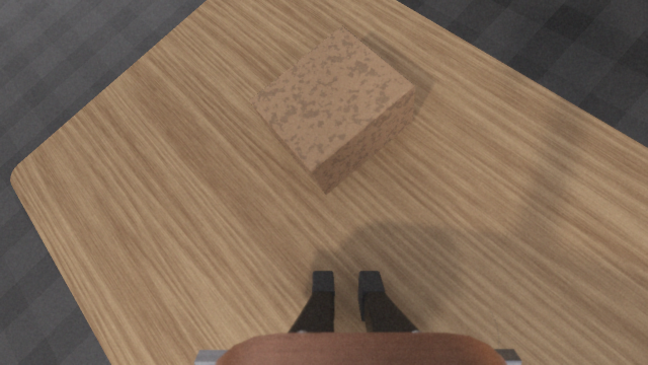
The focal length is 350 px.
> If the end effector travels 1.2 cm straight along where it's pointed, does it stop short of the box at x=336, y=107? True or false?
True
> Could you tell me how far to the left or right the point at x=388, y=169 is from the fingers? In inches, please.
0.9 in to the right
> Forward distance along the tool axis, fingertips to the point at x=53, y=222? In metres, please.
0.060 m
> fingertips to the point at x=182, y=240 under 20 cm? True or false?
True
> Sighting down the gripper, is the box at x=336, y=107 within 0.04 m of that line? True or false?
False
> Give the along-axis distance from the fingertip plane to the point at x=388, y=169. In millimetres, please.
38 mm
